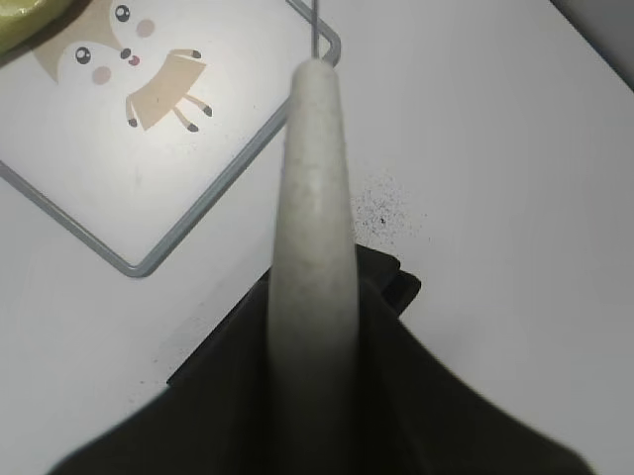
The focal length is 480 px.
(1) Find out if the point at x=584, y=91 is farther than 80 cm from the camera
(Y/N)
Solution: N.
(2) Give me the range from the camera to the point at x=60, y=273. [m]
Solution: 0.334 m.
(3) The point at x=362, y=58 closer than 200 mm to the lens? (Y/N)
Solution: N.
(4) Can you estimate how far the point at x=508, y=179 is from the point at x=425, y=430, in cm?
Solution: 34.8 cm.
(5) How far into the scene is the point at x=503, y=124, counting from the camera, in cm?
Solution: 37.7 cm.
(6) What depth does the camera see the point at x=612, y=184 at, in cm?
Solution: 39.1 cm.
